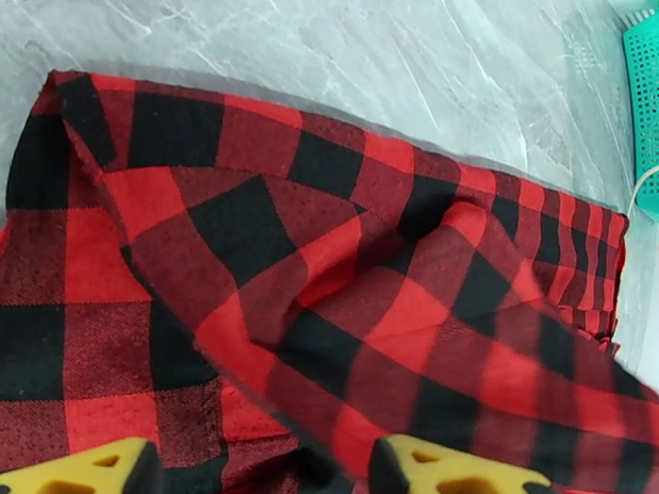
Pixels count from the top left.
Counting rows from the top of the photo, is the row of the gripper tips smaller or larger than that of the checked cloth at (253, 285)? larger
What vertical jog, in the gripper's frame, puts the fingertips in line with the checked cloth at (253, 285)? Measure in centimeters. down by 2.1 centimeters
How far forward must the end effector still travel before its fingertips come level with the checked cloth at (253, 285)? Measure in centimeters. 10.1 centimeters
